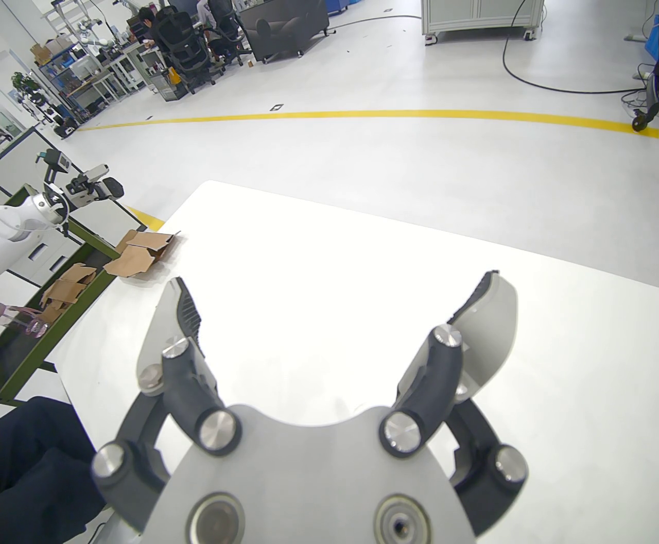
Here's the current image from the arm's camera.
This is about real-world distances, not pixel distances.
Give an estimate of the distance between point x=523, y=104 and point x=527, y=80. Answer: 35 cm.
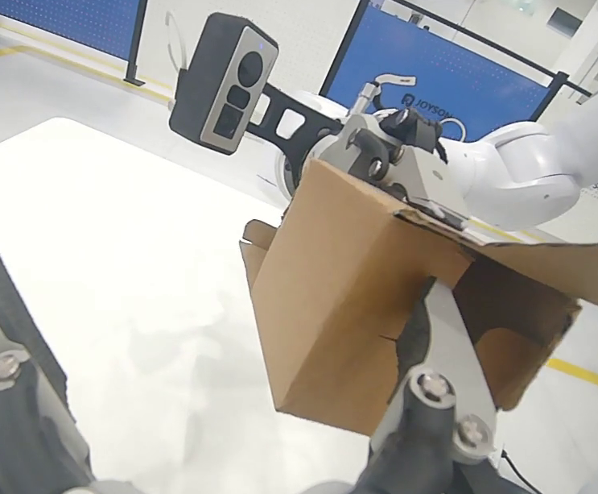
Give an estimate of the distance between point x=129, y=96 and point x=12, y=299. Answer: 303 cm.
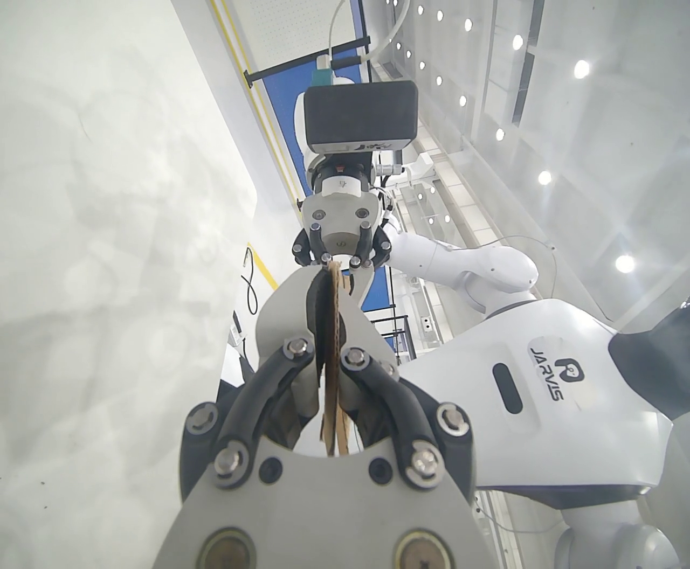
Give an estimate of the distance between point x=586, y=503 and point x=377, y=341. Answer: 45 cm.
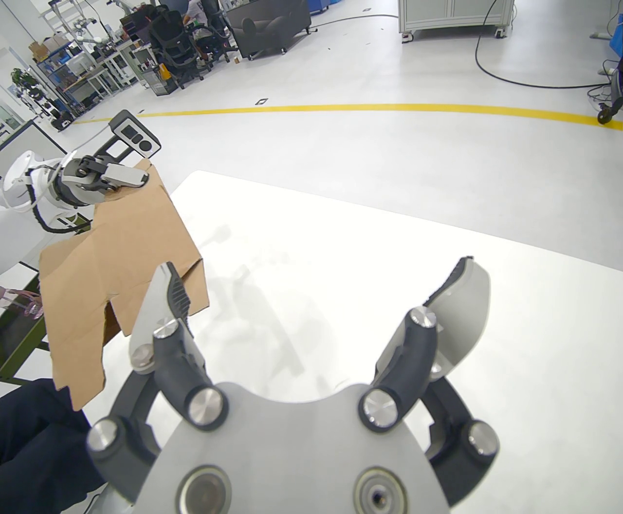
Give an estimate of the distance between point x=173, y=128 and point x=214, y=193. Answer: 268 cm.
